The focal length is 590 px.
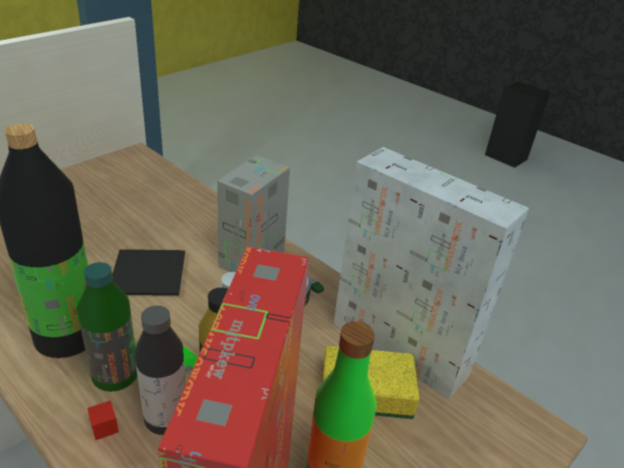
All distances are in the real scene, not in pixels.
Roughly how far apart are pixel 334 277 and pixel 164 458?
24.25 inches

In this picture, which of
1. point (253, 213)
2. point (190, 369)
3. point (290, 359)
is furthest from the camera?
point (253, 213)

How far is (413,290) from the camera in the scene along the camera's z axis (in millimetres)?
726

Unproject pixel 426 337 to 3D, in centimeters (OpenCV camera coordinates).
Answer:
(14.3, 13.0, 74.4)

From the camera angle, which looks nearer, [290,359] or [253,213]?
[290,359]

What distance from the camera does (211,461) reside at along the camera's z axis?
0.339 meters

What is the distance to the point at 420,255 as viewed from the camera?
0.696 meters

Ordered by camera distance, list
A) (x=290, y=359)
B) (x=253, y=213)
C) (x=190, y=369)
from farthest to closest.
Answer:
(x=253, y=213) → (x=190, y=369) → (x=290, y=359)

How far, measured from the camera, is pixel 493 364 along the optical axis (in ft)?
5.774

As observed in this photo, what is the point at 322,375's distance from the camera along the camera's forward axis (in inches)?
30.37

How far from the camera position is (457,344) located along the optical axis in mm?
716

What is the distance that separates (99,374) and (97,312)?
0.102m

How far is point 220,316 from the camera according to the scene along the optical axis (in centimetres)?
43.3

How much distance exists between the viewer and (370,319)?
2.624 feet

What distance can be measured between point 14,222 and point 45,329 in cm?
16.5

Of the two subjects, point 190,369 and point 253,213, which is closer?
point 190,369

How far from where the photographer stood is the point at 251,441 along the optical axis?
0.350 meters

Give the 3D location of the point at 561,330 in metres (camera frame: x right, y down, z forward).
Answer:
(0.787, 0.304, 1.907)

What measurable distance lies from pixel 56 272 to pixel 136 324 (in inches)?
6.73

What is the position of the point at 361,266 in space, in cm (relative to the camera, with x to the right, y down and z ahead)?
(6.4, 4.2, 76.7)

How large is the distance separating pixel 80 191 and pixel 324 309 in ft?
1.760

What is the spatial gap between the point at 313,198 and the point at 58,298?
1.765 metres
